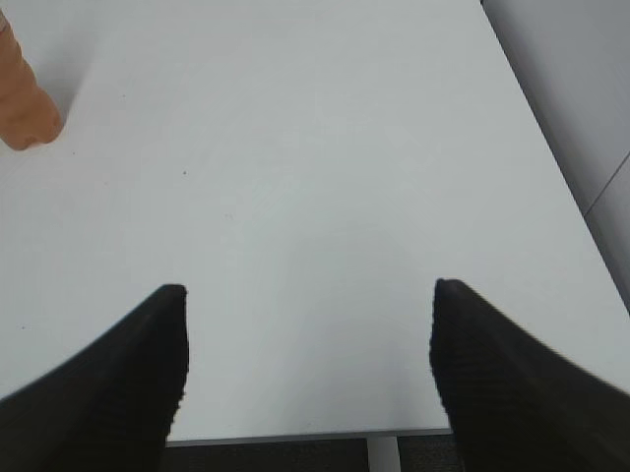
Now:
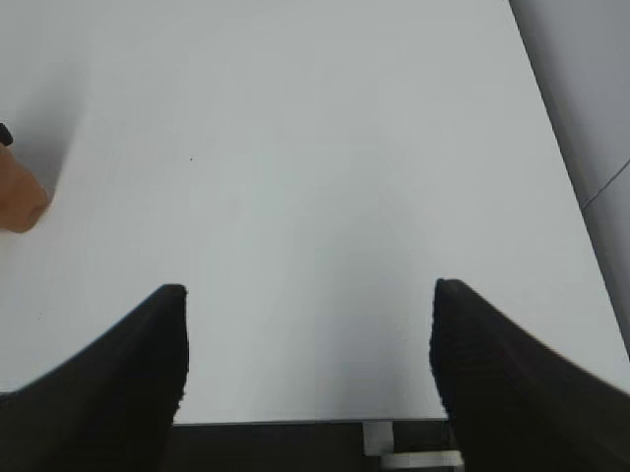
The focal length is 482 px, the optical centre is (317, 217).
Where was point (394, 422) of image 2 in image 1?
[398, 438]
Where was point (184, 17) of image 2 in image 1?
[178, 50]
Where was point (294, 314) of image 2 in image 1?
[289, 323]
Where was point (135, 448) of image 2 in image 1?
on the gripper
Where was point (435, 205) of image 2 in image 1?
[432, 211]
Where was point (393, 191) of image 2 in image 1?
[388, 200]
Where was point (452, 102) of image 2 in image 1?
[442, 117]
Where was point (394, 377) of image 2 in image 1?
[398, 386]
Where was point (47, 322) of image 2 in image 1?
[27, 339]
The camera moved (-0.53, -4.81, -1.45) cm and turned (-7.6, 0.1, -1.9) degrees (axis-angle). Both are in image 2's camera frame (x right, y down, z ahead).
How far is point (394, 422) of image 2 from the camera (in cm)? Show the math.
Match in image 1: (398, 438)
Lens distortion: small
With the camera's turn undone = (398, 438) rotated by (7.6, -0.1, 1.9) degrees = (387, 367)
Parallax in y = 367 - 422 = -55 px
Pixels from centre = 367 - 217 = 150 px
Depth = (focal length × move down - pixels from centre × move ahead) / parallax = (482 × (-4.81) - 150 × (-1.45)) / (-55) = (-2318.42 - (-217.5)) / (-55) = -2100.92 / (-55) = 38.2 cm
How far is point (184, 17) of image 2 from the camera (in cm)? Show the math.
Match in image 1: (178, 50)
Lens distortion: small
With the camera's turn undone = (178, 50) rotated by (7.6, -0.1, 1.9) degrees = (176, -31)
Parallax in y = -31 - 17 = -48 px
Pixels from centre = -31 - 217 = -248 px
Depth = (focal length × move down - pixels from centre × move ahead) / parallax = (482 × (-4.81) - (-248) × (-1.45)) / (-48) = (-2318.42 - 359.6) / (-48) = -2678.02 / (-48) = 55.8 cm
